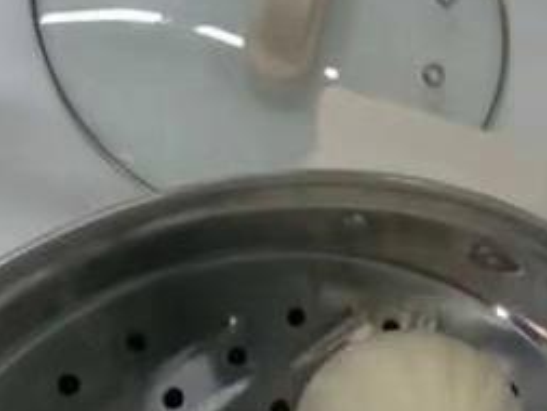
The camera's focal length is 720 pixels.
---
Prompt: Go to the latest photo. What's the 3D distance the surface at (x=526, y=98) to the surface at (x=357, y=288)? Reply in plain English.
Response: Going straight from the surface at (x=526, y=98) to the surface at (x=357, y=288) covers 264 mm.

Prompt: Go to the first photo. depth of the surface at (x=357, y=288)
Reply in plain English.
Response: The distance between the camera and the surface at (x=357, y=288) comes out to 259 mm.

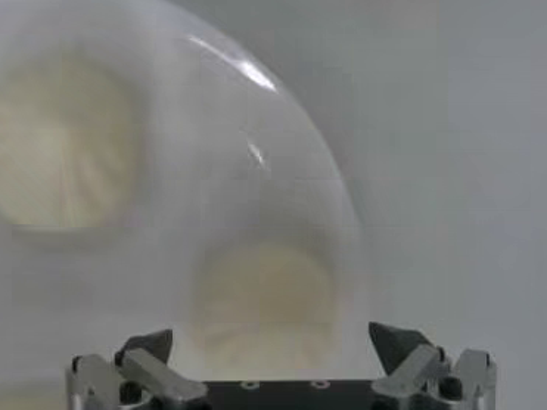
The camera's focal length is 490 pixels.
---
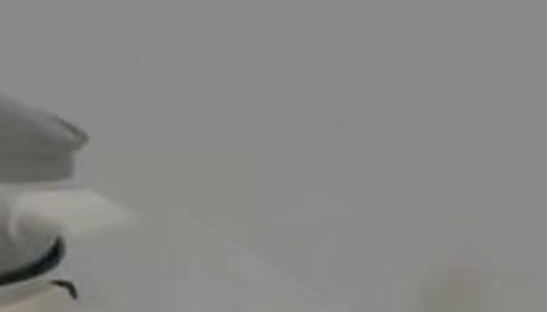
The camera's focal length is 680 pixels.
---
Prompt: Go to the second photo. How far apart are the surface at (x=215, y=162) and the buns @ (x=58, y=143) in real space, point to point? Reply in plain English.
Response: The surface at (x=215, y=162) and the buns @ (x=58, y=143) are 83 mm apart.

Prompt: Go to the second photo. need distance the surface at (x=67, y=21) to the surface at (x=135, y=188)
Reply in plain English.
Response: The 3D distance between the surface at (x=67, y=21) and the surface at (x=135, y=188) comes to 89 mm.

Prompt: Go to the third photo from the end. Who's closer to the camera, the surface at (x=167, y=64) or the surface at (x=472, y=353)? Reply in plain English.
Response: Looking at the surface at (x=167, y=64) and the surface at (x=472, y=353), the camera sits closer to the surface at (x=472, y=353).

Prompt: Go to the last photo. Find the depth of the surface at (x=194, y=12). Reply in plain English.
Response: The estimated depth of the surface at (x=194, y=12) from the camera is 685 mm.

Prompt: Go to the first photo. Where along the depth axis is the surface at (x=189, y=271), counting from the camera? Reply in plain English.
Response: The distance between the lens and the surface at (x=189, y=271) is 251 mm.

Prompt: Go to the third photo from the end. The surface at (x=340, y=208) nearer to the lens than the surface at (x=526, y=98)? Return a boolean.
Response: true

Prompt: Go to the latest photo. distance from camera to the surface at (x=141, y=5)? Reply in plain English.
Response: In camera coordinates, the surface at (x=141, y=5) has a depth of 698 mm.

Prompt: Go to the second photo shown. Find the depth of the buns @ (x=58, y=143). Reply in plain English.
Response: The buns @ (x=58, y=143) appear at a camera distance of 245 mm.

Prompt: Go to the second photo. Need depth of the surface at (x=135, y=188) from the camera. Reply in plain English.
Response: The camera sees the surface at (x=135, y=188) at a depth of 260 mm.

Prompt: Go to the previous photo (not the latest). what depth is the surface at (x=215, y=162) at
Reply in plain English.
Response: In camera coordinates, the surface at (x=215, y=162) has a depth of 276 mm.

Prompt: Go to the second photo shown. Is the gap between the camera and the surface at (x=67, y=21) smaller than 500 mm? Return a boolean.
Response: true

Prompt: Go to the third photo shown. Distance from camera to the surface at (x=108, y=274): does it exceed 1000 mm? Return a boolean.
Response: false

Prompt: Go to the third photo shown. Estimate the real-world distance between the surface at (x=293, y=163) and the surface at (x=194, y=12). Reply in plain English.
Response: The segment joining the surface at (x=293, y=163) and the surface at (x=194, y=12) has a length of 179 mm.

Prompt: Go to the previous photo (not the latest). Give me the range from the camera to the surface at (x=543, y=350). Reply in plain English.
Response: Looking through the camera, the surface at (x=543, y=350) is about 374 mm away.

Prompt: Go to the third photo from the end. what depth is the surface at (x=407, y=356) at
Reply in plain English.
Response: The surface at (x=407, y=356) sits 228 mm from the camera.

